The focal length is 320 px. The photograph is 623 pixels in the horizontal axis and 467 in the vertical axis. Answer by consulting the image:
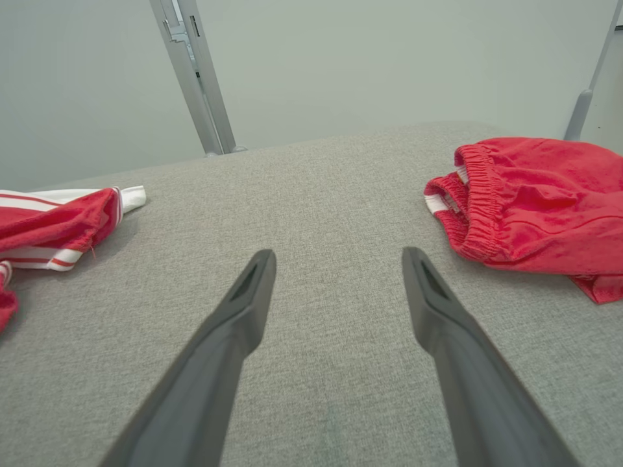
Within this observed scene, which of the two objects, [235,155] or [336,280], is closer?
[336,280]

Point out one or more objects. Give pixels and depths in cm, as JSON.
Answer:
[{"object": "metal post", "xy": [191, 81], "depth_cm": 60.1}]

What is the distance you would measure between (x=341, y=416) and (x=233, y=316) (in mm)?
99

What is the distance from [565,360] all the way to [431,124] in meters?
0.33

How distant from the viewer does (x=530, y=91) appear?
2.477ft

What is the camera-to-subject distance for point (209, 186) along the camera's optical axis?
323 mm

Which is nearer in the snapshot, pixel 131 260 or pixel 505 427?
pixel 505 427

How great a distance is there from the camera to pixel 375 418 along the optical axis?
5.77 inches

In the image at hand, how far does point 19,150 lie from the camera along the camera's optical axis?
0.62 meters

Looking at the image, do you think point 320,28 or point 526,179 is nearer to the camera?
point 526,179

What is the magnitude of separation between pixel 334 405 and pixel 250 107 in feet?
2.03

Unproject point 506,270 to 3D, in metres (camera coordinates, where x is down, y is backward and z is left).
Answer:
(0.024, -0.201, -0.126)

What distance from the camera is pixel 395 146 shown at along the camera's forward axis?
363 mm

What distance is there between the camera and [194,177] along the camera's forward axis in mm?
348

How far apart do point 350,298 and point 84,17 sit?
0.65m

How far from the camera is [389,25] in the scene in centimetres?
60.8

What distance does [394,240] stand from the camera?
0.761ft

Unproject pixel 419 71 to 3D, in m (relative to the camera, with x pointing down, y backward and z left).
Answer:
(-0.350, -0.670, -0.232)
